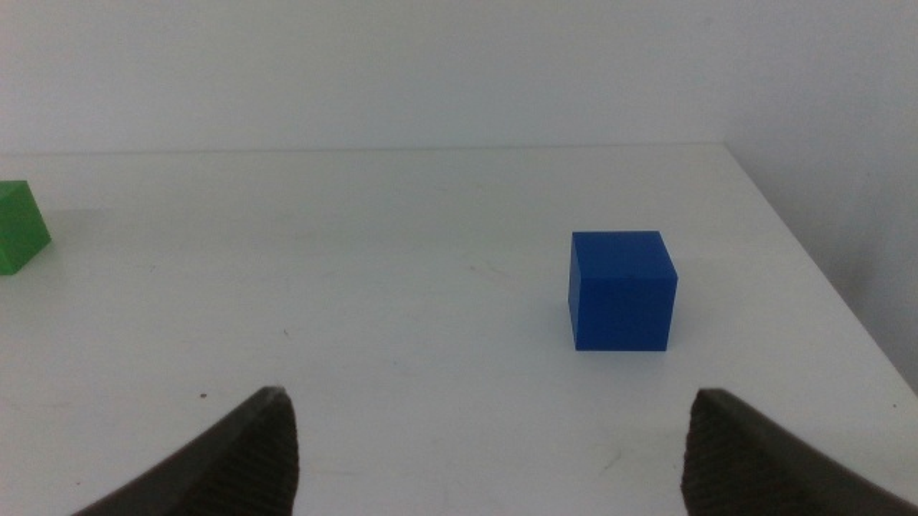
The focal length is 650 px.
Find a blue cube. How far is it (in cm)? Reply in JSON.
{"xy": [621, 290], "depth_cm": 35.0}
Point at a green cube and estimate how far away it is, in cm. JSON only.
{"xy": [20, 225], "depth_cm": 47.0}
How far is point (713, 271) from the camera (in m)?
0.442
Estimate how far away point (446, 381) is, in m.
0.359
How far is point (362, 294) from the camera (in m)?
0.430
